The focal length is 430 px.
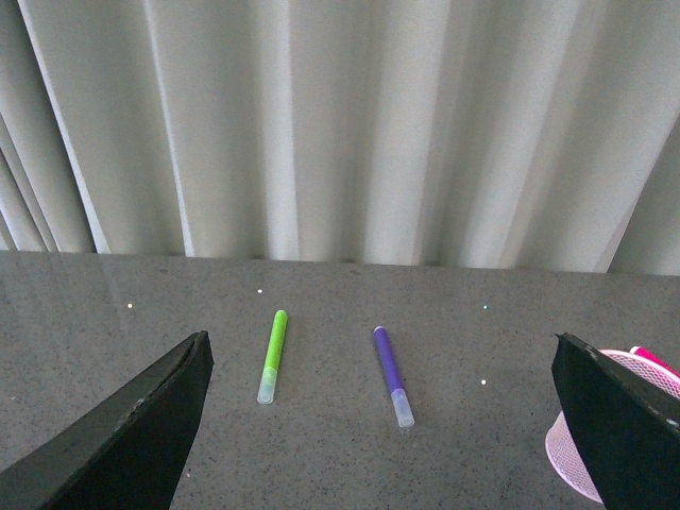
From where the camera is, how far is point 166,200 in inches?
25.35

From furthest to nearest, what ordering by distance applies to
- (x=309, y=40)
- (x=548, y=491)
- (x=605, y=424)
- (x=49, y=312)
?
(x=49, y=312) → (x=309, y=40) → (x=548, y=491) → (x=605, y=424)

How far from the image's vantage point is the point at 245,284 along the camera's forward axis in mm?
608

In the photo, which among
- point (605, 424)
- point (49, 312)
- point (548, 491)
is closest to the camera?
point (605, 424)

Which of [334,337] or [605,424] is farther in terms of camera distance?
[334,337]

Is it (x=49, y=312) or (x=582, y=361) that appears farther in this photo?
(x=49, y=312)

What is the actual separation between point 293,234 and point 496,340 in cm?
31.4

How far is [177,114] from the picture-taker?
530mm

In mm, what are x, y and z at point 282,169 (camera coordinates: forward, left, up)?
(580, 79, 125)

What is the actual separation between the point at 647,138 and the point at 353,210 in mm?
403

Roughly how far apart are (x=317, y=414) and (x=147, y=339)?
23.0cm

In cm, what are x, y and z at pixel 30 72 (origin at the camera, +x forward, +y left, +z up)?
(51.2, 37.7, 22.9)

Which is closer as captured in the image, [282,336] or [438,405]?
[438,405]

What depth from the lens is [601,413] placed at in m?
0.083

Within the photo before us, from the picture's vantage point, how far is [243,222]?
66.0cm

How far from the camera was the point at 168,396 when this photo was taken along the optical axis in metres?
0.079

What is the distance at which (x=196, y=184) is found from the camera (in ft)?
1.938

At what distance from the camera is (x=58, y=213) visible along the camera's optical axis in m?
0.611

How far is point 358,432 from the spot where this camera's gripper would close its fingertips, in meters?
0.335

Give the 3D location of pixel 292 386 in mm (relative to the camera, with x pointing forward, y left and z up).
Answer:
(450, 50, -133)

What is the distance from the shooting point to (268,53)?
507mm

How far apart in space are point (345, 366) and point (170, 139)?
14.24 inches

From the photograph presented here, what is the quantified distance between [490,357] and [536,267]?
0.273 m

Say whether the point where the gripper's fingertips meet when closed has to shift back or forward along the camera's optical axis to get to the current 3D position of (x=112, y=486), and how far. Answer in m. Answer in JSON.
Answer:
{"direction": "back", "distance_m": 0.037}

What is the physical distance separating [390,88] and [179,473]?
0.523m

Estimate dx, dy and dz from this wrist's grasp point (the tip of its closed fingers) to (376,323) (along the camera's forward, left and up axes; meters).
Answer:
(0.442, -0.038, -0.059)

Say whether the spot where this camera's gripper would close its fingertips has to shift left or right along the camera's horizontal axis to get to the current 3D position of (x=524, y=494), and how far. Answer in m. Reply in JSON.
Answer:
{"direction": "right", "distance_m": 0.150}
